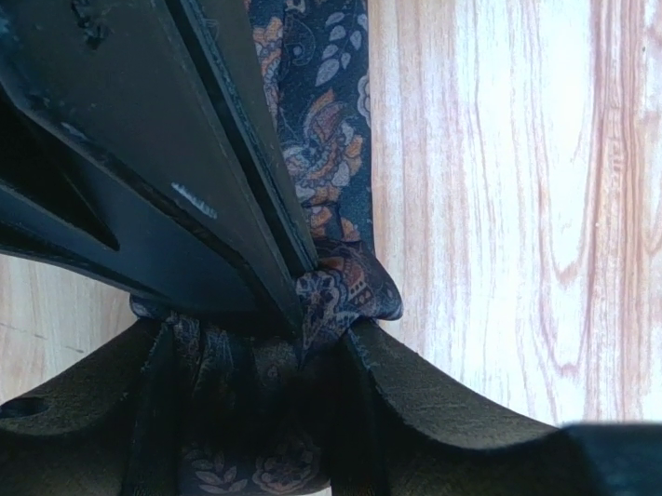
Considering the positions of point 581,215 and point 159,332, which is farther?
point 581,215

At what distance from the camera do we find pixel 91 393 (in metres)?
0.078

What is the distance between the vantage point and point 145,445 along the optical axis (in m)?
0.082

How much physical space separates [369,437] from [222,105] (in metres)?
0.050

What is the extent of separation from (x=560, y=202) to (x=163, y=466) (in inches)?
4.47

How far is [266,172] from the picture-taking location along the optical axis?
0.315 ft

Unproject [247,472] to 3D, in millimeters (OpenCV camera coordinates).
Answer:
(-17, 44, 120)

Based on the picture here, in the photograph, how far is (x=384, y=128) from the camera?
15.3cm

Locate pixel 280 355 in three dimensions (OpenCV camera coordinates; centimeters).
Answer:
(-1.0, 2.1, 12.1)

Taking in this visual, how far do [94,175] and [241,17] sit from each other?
0.032m

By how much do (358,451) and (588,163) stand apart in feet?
0.330

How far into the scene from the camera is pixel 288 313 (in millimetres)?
112

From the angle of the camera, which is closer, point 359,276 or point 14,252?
point 14,252

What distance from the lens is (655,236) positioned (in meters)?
0.160

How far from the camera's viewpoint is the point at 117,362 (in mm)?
91

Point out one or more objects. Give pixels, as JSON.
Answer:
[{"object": "tie", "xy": [307, 33]}]

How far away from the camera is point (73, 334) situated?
15.7 cm

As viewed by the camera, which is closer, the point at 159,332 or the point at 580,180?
the point at 159,332
